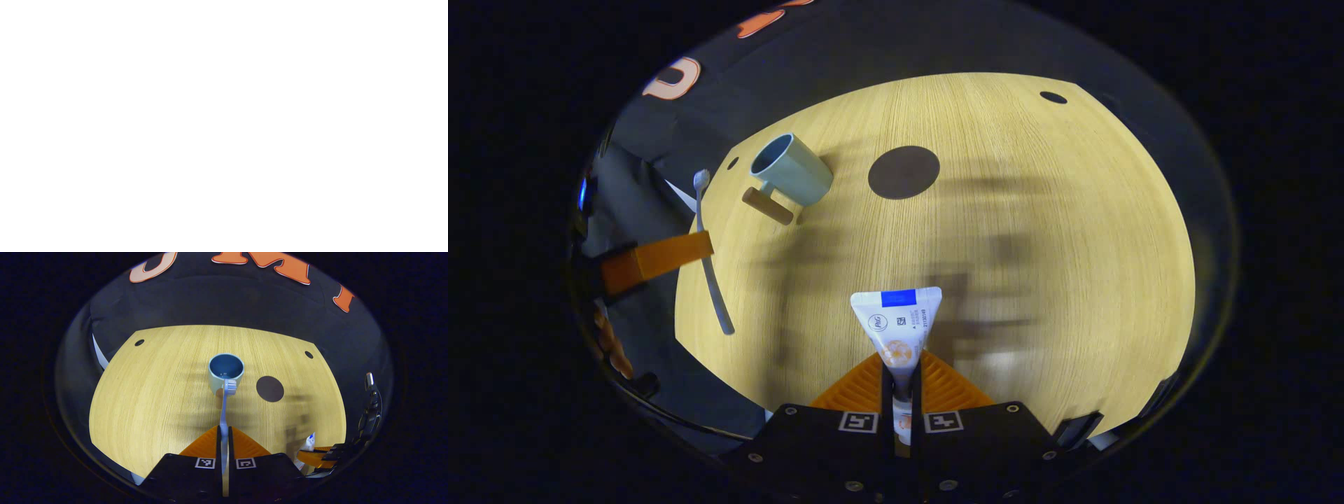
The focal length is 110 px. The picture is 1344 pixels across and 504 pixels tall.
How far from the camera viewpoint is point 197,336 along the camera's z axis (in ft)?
1.584

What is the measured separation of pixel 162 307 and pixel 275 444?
770 millimetres

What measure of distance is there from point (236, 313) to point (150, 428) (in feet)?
1.996

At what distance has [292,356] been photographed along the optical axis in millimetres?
474

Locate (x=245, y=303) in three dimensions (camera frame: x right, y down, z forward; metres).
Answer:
(0.093, -0.370, 0.364)

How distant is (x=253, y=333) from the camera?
1.734ft

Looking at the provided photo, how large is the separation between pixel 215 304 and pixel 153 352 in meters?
0.368

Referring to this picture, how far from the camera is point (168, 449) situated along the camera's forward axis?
21.6 cm

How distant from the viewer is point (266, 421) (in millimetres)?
289

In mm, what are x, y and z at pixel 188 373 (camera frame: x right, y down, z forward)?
(-123, -23, 366)

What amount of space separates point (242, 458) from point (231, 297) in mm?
532

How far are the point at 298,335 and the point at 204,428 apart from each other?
2.320ft

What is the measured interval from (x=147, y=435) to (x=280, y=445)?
394 mm

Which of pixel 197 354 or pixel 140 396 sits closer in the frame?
pixel 140 396

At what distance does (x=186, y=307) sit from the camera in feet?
1.277

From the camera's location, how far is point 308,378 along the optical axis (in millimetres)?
405

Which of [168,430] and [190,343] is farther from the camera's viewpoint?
[190,343]

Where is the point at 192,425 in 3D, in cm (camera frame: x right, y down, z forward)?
(-8.5, 14.0, 26.9)

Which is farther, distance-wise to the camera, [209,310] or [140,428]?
[209,310]

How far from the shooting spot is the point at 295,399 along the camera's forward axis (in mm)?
338

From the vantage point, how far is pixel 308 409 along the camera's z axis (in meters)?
0.313
